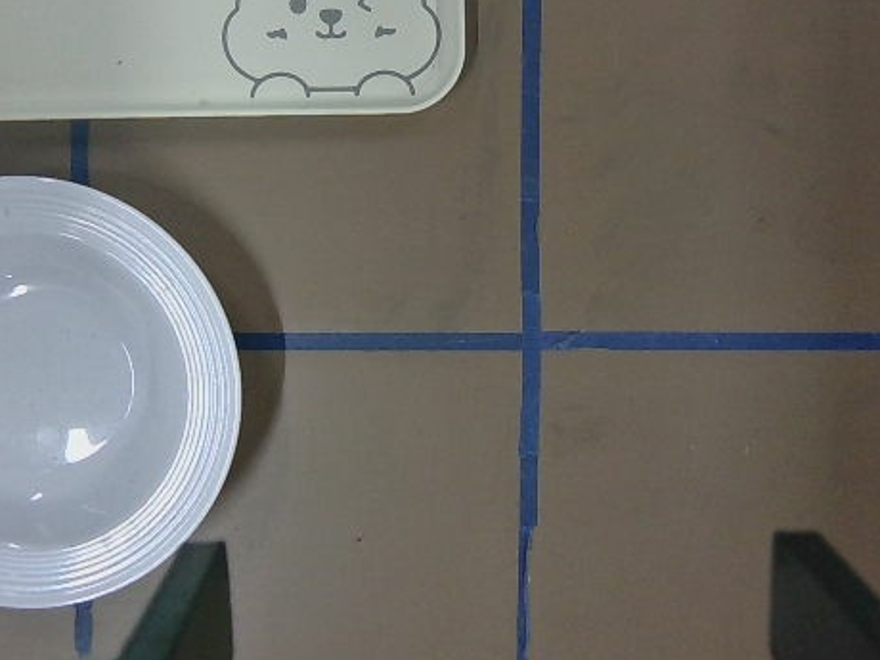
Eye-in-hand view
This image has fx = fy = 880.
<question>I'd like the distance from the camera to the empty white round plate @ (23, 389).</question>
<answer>48 cm</answer>
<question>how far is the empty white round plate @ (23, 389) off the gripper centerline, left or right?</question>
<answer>Left: 23 cm</answer>
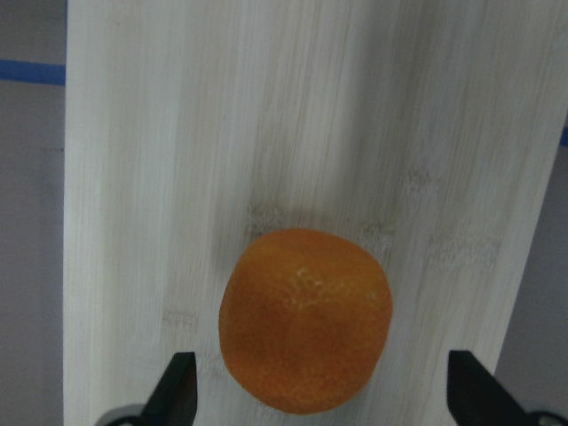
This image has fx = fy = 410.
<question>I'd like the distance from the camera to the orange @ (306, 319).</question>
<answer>14 cm</answer>
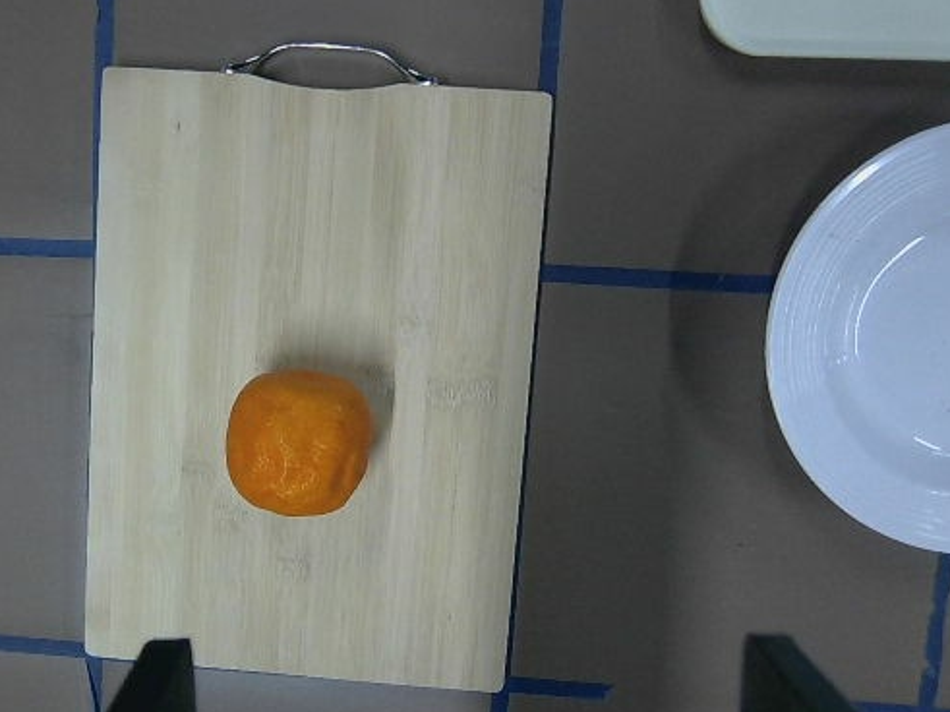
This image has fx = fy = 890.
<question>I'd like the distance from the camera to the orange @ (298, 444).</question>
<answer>44 cm</answer>
